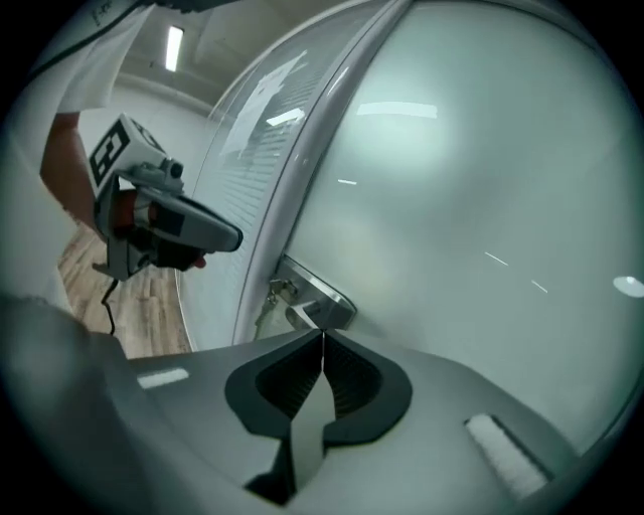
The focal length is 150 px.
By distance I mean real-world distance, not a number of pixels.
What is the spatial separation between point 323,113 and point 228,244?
305 millimetres

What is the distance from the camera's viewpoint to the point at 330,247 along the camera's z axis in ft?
0.889

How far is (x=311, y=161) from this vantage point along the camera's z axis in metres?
0.260

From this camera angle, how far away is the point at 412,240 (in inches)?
7.61

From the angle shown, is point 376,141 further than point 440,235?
Yes

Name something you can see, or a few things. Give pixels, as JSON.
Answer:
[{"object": "metal lever handle", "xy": [314, 308]}]

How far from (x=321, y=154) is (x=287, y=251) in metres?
0.220

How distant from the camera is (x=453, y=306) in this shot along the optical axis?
15.3cm

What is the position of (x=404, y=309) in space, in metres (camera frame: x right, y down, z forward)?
(0.113, 0.078, 0.192)

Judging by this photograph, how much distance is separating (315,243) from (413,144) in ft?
0.797

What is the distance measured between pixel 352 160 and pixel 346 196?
7.3 centimetres

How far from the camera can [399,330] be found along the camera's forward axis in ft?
0.628

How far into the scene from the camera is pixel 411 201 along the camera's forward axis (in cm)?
19.6

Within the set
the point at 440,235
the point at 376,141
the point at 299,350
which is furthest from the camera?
the point at 376,141

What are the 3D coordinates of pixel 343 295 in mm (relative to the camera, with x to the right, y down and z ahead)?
(34, 70, 250)

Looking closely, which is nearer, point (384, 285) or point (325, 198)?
point (384, 285)

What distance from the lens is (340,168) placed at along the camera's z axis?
0.866 feet

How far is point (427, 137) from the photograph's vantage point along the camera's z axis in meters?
0.176
